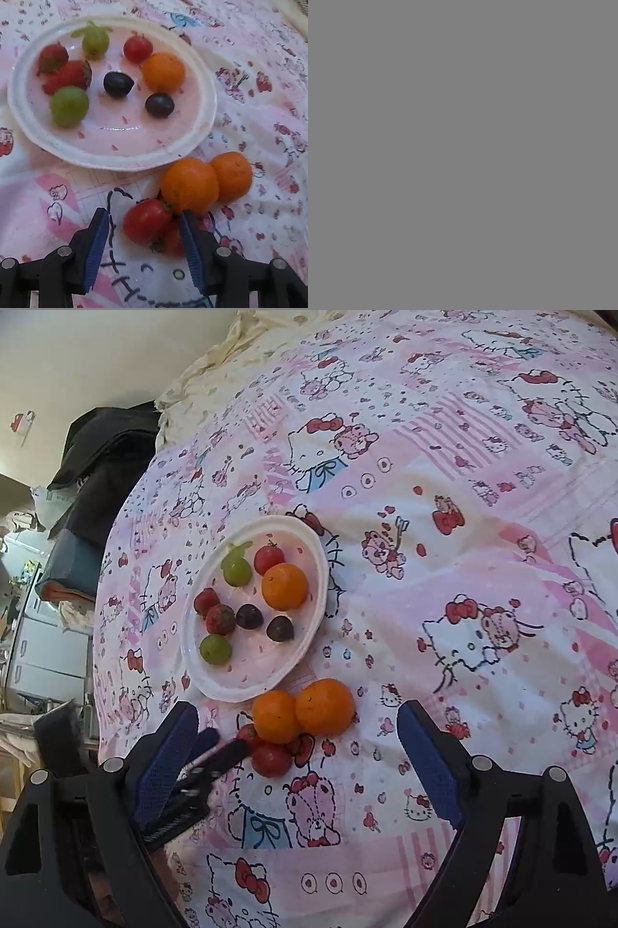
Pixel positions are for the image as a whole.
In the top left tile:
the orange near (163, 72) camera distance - 173 mm.
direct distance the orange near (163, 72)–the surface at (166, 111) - 39 mm.
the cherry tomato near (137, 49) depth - 189 mm.
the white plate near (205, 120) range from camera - 172 mm.
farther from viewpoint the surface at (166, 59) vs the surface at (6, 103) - The surface at (166, 59).
